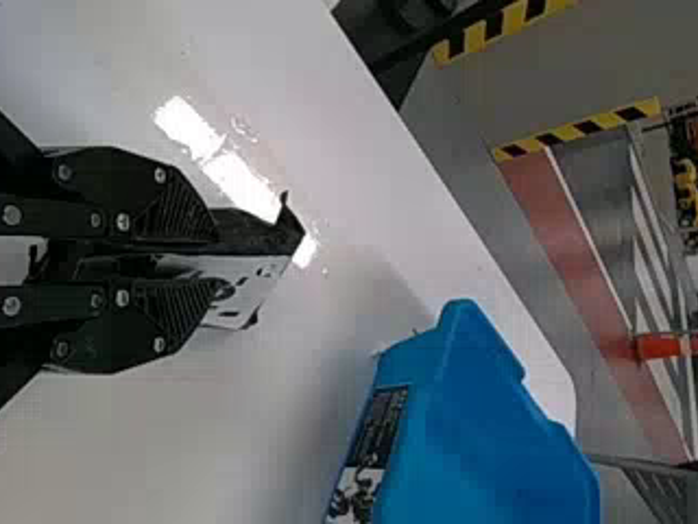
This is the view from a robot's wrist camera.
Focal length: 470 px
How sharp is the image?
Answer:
It is somewhat blurry and low in resolution.
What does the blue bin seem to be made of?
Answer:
plastic
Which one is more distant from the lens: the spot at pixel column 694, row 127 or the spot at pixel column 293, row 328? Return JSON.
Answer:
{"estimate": "spot at pixel column 694, row 127"}
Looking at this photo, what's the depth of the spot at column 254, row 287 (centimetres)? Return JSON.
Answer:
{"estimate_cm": 22}
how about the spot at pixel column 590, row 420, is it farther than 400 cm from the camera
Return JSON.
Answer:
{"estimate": false}
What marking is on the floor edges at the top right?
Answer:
yellow and black stripes
